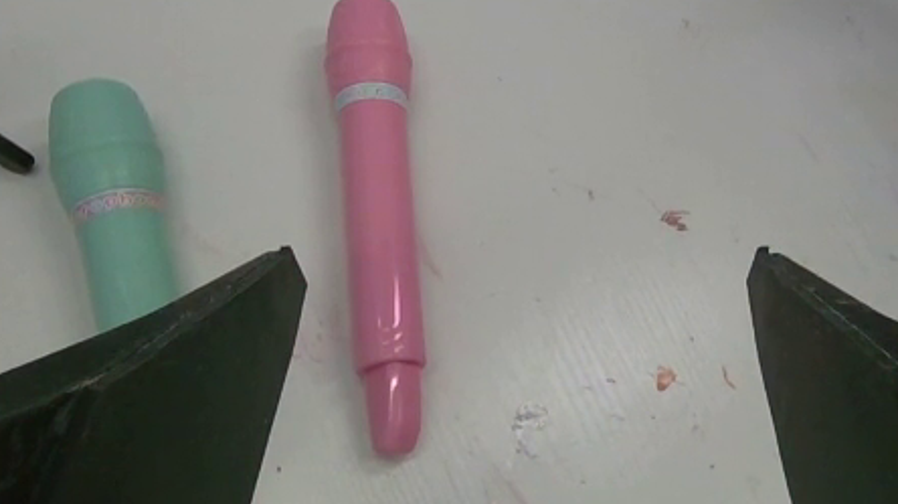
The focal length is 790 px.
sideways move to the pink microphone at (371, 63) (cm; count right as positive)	-8.8
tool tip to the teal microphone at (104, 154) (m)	0.271
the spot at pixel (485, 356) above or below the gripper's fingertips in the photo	below
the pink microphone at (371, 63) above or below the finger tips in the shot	above
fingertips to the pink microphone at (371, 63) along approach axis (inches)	8.6
